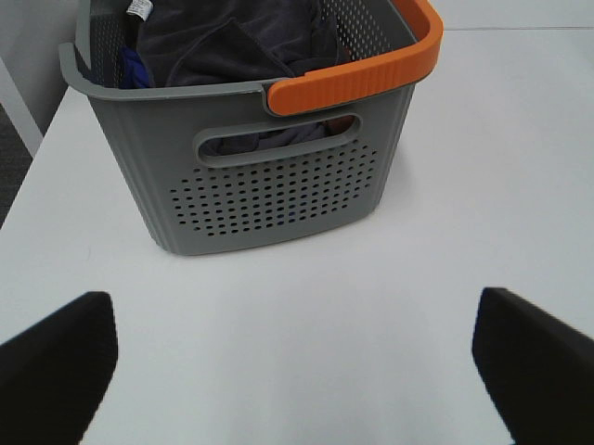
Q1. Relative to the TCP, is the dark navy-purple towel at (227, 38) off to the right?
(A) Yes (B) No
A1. (B)

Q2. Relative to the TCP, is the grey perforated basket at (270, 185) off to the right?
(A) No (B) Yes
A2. (A)

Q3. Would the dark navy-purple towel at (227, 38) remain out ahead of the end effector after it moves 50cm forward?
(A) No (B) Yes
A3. (A)

